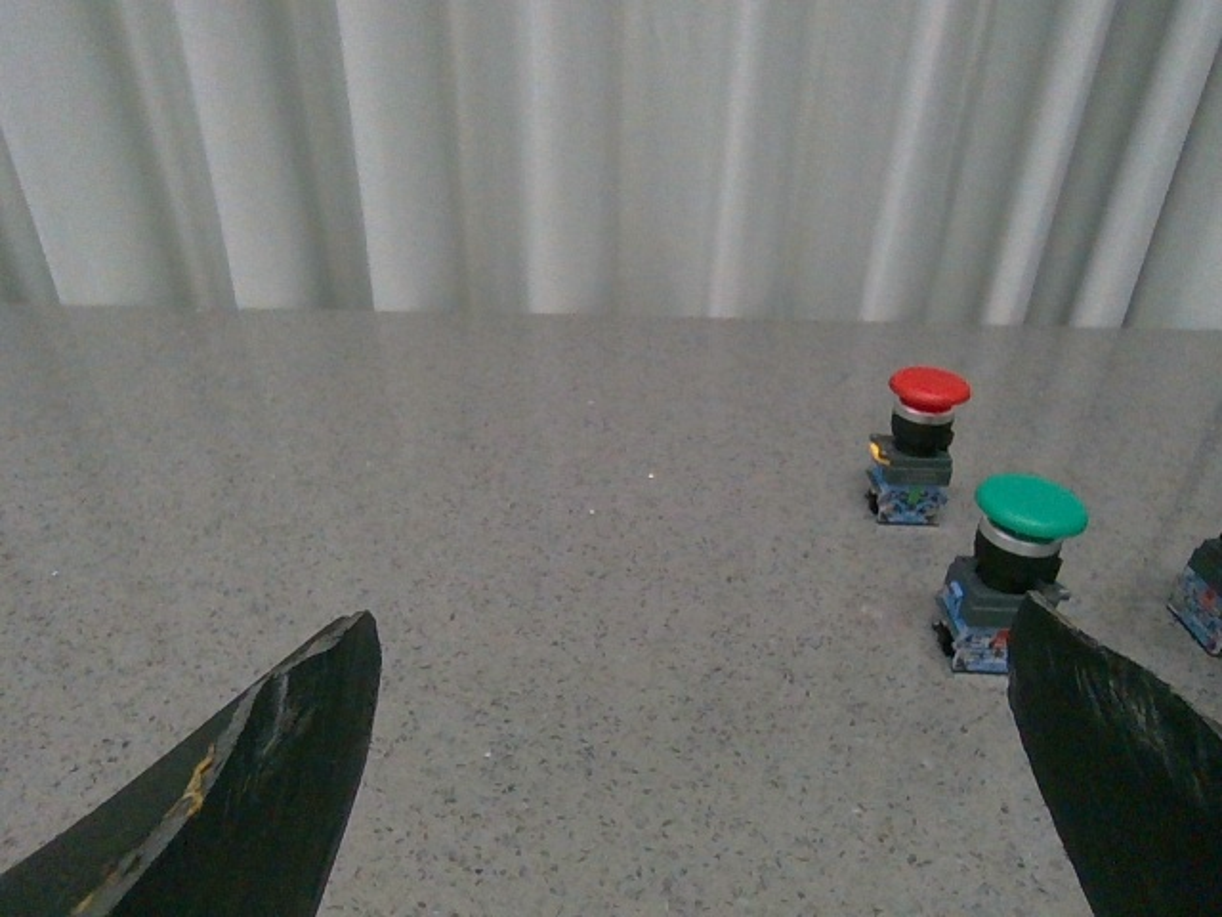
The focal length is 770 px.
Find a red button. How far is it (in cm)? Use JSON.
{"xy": [930, 394], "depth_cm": 35.8}
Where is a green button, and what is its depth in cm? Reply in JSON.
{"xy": [1032, 507], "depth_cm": 28.1}
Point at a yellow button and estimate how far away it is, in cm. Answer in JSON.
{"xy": [1203, 593], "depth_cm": 32.6}
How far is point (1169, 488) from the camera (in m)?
0.44
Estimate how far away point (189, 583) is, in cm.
34.5
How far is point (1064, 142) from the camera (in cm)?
61.3
